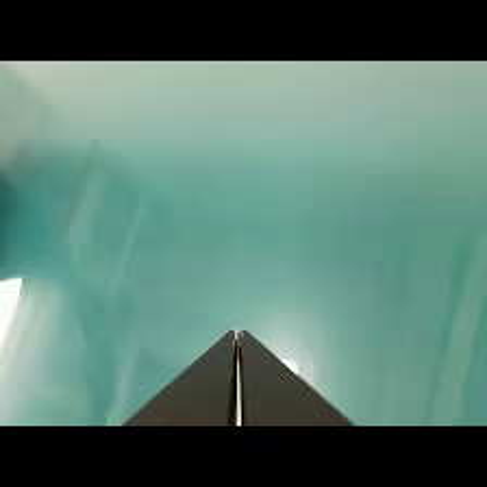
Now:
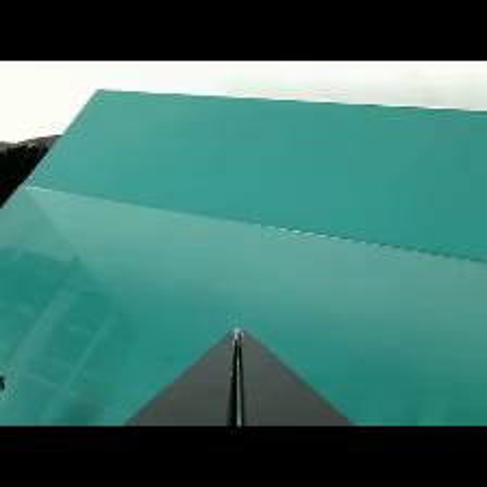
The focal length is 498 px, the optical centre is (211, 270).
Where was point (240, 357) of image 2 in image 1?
on the gripper
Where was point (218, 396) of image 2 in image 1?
on the gripper
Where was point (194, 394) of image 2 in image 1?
on the gripper
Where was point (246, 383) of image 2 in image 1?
on the gripper
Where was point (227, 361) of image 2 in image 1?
on the gripper
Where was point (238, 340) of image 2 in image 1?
on the gripper
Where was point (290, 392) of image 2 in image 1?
on the gripper
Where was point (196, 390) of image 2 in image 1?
on the gripper
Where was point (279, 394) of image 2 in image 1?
on the gripper
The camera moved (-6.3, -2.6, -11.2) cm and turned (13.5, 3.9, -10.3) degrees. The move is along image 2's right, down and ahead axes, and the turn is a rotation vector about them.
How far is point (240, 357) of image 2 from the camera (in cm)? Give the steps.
Same point in image 1: it moves with the camera, so can't triangulate
Estimated depth ≈ 14.7 cm
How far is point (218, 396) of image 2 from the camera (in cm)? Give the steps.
Same point in image 1: it moves with the camera, so can't triangulate
Estimated depth ≈ 11.7 cm
